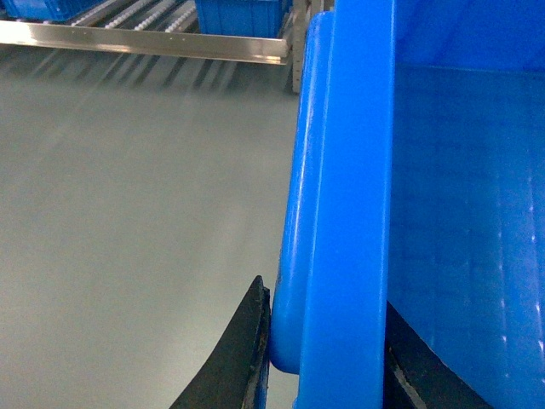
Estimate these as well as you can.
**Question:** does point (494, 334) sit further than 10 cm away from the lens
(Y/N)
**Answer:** Y

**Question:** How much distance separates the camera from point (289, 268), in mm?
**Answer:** roughly 74 mm

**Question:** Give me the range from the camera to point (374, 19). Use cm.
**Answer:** roughly 8 cm

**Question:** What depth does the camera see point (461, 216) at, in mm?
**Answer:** roughly 232 mm

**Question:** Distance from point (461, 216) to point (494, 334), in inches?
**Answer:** roughly 3 in

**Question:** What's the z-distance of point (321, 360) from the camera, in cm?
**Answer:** roughly 6 cm

